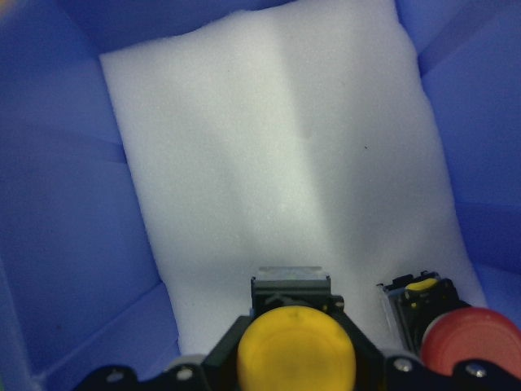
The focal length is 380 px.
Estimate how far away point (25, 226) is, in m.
0.13
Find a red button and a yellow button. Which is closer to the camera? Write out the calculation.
Red button: at (467, 333), depth ≈ 13.8 cm
Yellow button: at (295, 348), depth ≈ 11.7 cm
Depths: 11.7 < 13.8
Closer: yellow button
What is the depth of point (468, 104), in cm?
17.8
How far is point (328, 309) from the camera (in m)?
0.15
